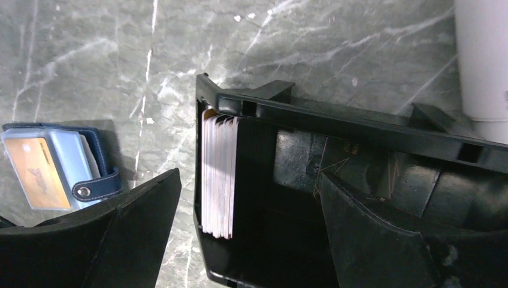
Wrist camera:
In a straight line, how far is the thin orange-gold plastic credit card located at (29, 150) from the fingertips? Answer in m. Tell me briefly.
About 0.275 m straight-line.
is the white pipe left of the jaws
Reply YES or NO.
NO
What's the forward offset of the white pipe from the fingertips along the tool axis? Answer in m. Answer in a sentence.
It's 0.047 m.
